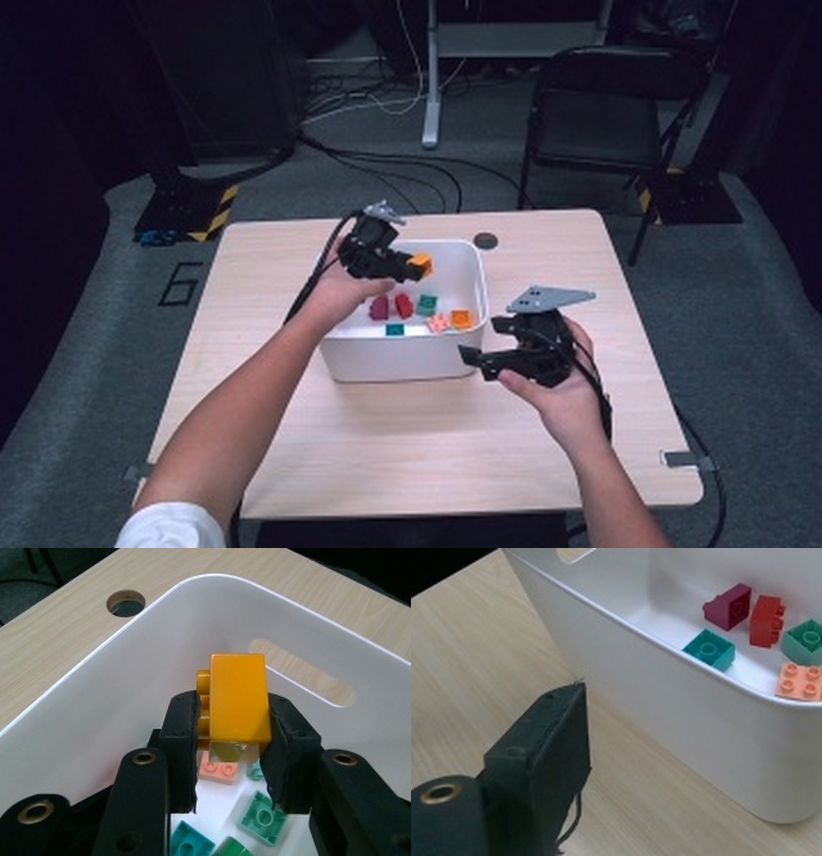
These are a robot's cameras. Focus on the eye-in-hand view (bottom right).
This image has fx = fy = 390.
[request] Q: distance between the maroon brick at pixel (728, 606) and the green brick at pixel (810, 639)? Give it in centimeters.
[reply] 7.3 cm.
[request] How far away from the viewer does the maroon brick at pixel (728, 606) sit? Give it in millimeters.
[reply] 338 mm.
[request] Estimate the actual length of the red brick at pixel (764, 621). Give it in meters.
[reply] 0.044 m.
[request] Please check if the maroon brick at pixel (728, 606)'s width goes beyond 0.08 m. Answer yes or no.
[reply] No.
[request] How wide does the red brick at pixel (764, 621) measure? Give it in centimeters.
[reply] 2.7 cm.
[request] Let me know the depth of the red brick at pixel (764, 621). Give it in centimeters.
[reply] 32.2 cm.
